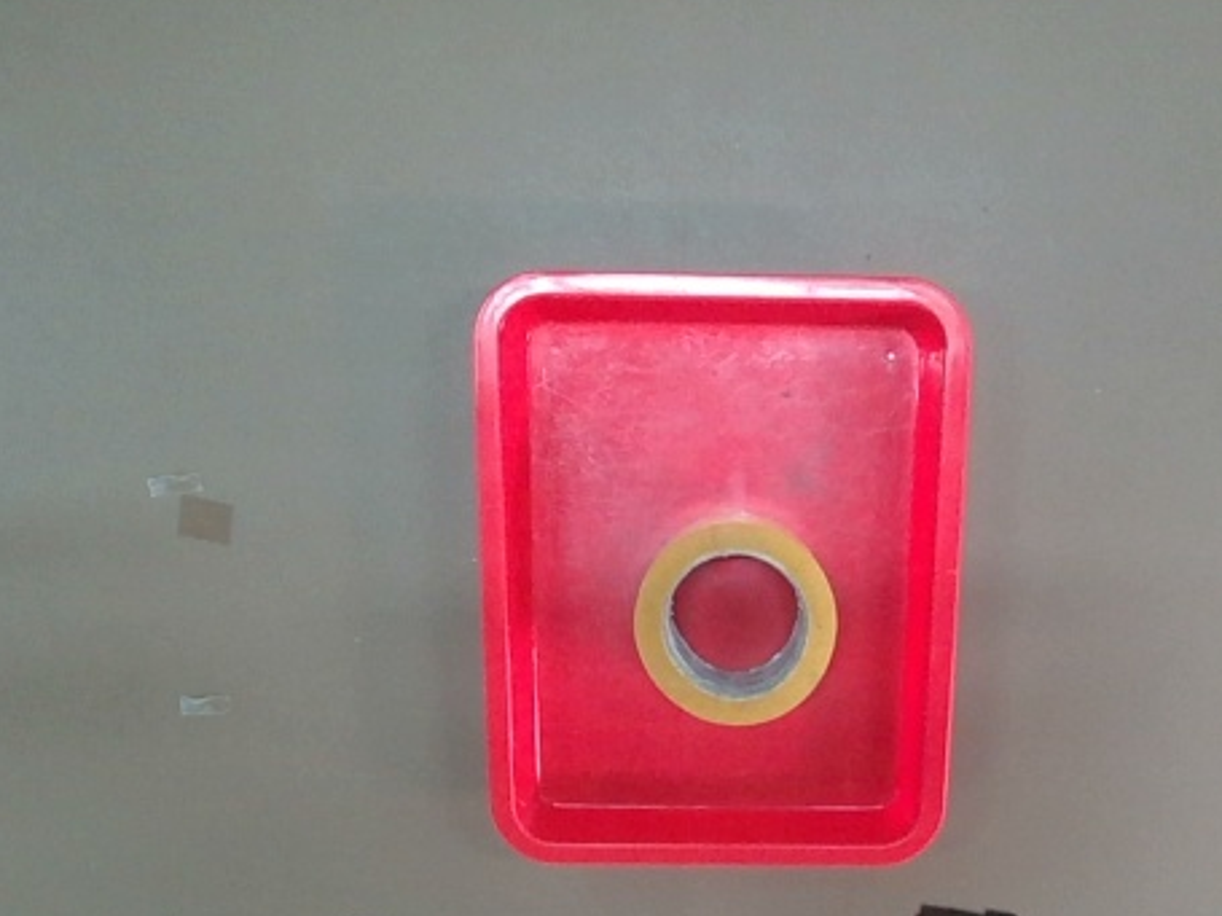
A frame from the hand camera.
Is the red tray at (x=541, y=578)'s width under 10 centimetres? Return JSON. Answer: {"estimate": false}
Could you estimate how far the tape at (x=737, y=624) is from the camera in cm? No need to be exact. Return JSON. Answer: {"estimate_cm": 61}
